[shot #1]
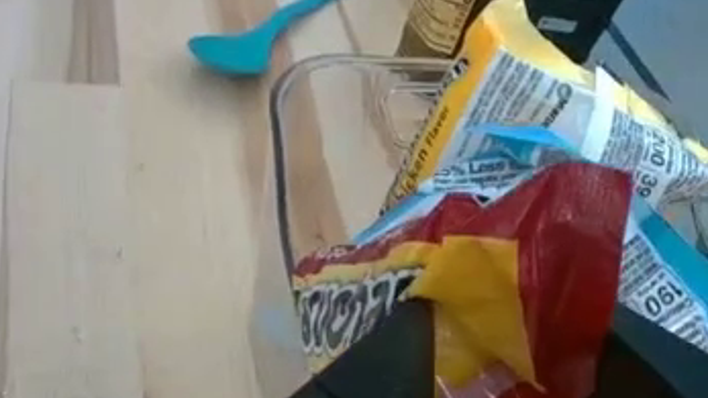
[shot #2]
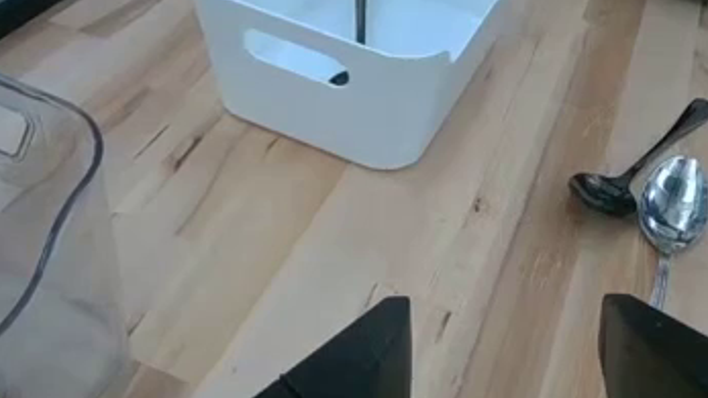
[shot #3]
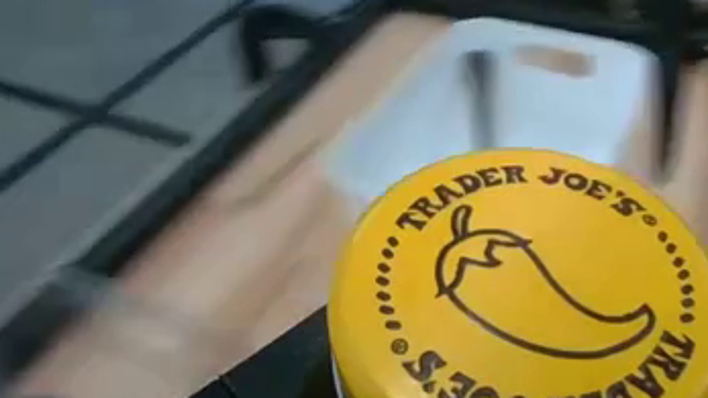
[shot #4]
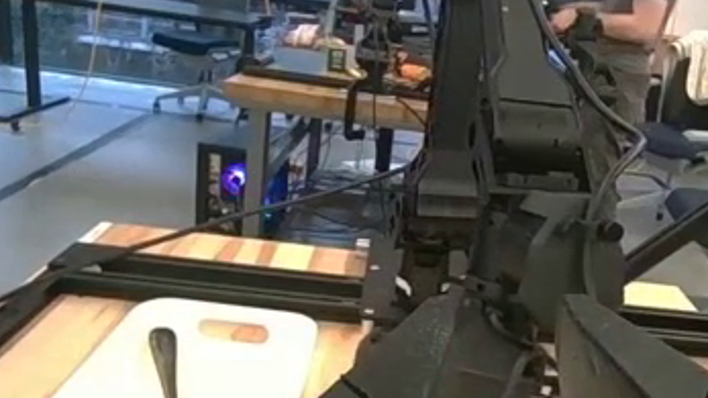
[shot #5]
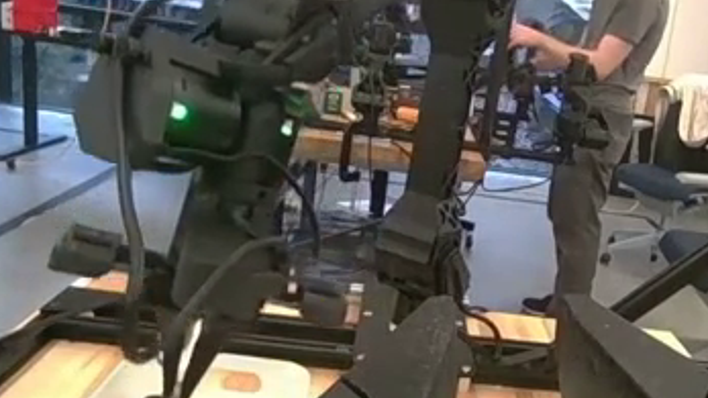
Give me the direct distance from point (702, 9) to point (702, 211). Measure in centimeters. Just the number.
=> 192.3
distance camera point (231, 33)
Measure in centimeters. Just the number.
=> 42.5
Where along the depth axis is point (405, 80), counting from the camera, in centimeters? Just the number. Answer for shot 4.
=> 198.8
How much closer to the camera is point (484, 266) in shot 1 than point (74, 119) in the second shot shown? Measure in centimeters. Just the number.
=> 13.4
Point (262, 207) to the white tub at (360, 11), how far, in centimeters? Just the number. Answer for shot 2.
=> 15.2
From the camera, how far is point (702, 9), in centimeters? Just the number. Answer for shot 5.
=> 414.8
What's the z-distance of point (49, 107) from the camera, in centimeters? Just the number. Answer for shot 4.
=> 456.5
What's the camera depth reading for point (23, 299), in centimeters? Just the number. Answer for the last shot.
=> 263.3
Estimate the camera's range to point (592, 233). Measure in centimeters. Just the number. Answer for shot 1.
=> 8.9
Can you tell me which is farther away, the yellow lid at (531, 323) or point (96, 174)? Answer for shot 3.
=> point (96, 174)
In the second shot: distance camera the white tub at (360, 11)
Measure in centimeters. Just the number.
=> 42.1
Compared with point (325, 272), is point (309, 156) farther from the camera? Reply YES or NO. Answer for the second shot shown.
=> YES
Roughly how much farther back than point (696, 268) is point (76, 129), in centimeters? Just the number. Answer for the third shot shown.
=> 210.0
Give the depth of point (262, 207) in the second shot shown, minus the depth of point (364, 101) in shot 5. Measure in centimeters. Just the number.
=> -170.1
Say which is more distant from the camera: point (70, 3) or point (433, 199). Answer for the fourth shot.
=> point (70, 3)
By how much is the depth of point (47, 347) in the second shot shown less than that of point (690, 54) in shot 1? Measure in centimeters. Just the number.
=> 218.7
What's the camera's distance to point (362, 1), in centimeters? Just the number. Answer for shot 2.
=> 42.3
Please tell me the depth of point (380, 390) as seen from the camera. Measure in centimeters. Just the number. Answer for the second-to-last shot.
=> 7.2
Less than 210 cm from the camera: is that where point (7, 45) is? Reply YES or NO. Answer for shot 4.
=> NO
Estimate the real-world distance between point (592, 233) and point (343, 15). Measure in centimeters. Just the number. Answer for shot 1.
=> 36.4
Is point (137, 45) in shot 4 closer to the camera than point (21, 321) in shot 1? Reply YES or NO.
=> NO
